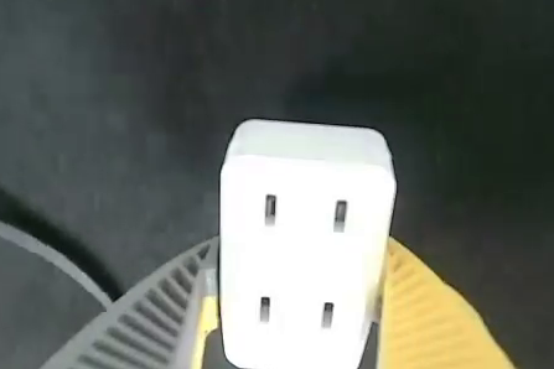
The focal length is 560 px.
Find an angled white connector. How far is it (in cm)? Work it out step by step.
Location: (307, 188)
Edges: (220, 245), (383, 258)
Apparent size = √((383 - 220)² + (258 - 245)²) = 164 px
Physical size ≈ 3.1 cm
Distance from the camera = focal length × physical size / apparent size = 560 × 3.1 / 164 = 10.6 cm
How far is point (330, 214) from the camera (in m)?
0.101
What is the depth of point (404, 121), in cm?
12.0
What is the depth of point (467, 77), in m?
0.115
